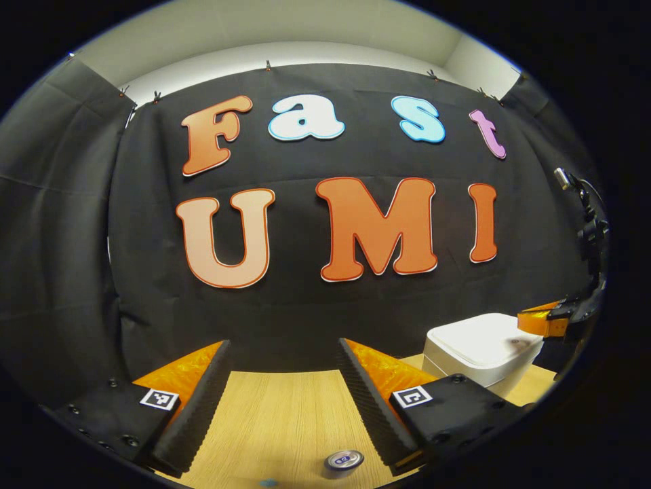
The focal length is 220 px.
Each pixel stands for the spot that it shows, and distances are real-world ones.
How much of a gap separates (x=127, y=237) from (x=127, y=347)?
0.455m

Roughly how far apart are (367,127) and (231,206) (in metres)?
0.522

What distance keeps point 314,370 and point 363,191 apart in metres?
0.659

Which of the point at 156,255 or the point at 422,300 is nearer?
the point at 156,255

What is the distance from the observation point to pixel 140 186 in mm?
513

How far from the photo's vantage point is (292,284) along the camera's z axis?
593mm

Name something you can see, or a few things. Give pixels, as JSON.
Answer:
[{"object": "wooden desktop", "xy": [282, 420]}]

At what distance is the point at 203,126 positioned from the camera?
553 millimetres

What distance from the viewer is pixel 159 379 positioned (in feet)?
0.216

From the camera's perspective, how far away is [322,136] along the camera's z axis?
59.6 cm

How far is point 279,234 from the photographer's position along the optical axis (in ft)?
1.905

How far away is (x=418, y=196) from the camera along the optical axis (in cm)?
63.0

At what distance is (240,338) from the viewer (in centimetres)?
58.2

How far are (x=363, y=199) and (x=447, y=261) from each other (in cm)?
35.1

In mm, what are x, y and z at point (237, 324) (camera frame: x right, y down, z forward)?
(-260, 280, 578)

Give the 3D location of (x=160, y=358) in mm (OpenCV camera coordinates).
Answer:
(-541, 455, 484)
